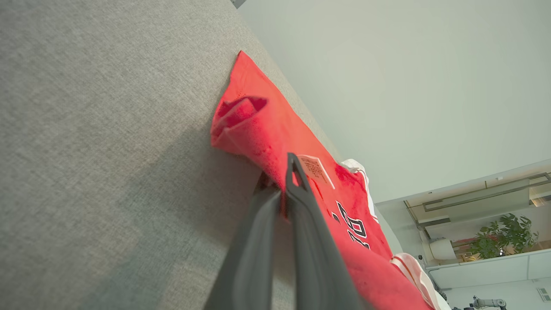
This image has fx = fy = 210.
Tell me whether pixel (416, 224) is closer to the camera than pixel (408, 13). Reply YES or NO. NO
Give me the direct distance from pixel (416, 224) to pixel (415, 79). Round it. Reply in plain English. Around 398 cm, point to point.
what is distance of pixel (111, 79) to the camera
Round it. Reply in plain English. 12 cm or so.
how far past pixel (199, 257) is pixel (429, 220), depth-wise
Round it. Reply in plain English. That's about 336 cm.
Please report the distance between the lens and pixel (394, 100). Round it. Reply in plain English. Depth: 63 cm.
Tell me if pixel (415, 79) is nearer to the camera than 100 cm. Reply YES or NO. YES
